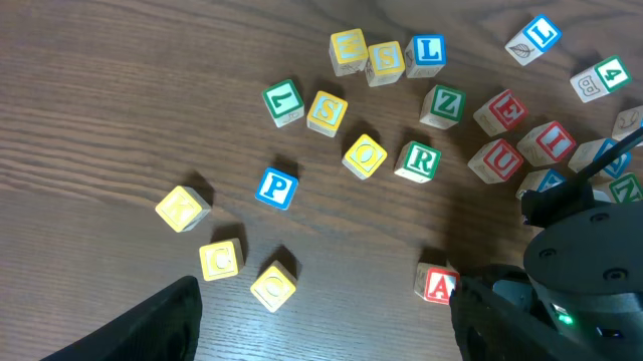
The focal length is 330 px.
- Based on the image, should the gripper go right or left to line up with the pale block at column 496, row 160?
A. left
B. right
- B
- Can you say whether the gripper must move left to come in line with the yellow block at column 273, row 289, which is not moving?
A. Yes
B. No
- A
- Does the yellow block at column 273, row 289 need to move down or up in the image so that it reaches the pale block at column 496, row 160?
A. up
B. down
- A
